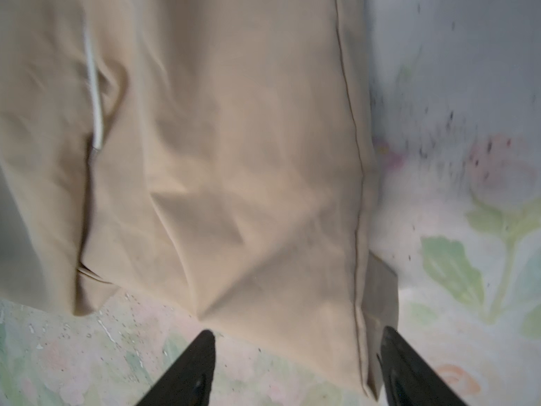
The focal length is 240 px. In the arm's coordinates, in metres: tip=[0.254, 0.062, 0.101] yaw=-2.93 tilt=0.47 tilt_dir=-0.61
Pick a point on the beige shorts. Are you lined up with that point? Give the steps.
Beige shorts: pixel (224, 150)
Where the gripper would land: (329, 259)
Offset right in the picture ≈ -0.065 m
Offset up in the picture ≈ 0.075 m
Picture right, in the arm's axes = (cos(yaw), sin(yaw)) = (cos(-2.93), sin(-2.93)) = (-0.978, -0.210)
Picture up, in the arm's axes = (-sin(yaw), cos(yaw)) = (0.210, -0.978)
Move = offset right · picture right + offset up · picture up = -0.065 · (-0.978, -0.210) + 0.075 · (0.210, -0.978) = (0.079, -0.060) m
Target = tip + move = (0.254, 0.062) + (0.079, -0.060) = (0.333, 0.002) m
Length of the move = √(0.079² + (-0.060)²) = 0.099 m
Lined up (within 0.02 m)? 0.099 ≥ 0.02, so no
